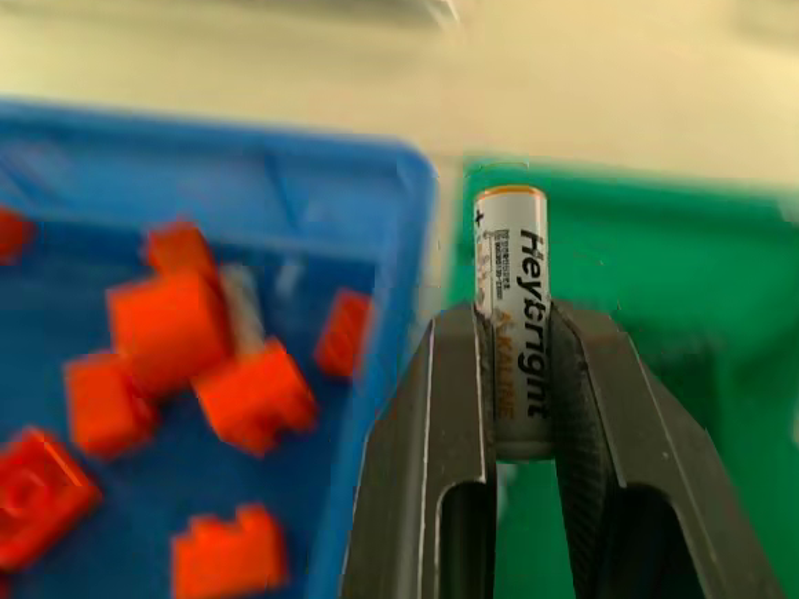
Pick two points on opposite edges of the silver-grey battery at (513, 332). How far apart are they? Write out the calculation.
Actual size ~ 4.9 cm
Opposite edges: (511, 186), (515, 460)
Size in pixels = sqrt((515 - 511)**2 + (460 - 186)**2) = 274 px
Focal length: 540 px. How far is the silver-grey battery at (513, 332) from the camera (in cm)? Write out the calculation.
Distance = focal length * actual size / size in pixels = 540 * 4.9 / 274 = 9.7 cm
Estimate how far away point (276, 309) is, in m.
0.210
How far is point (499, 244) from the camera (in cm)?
9.7
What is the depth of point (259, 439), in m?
0.181
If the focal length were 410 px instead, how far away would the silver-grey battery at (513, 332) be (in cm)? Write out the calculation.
Distance = focal length * actual size / size in pixels = 410 * 4.9 / 274 = 7.3 cm
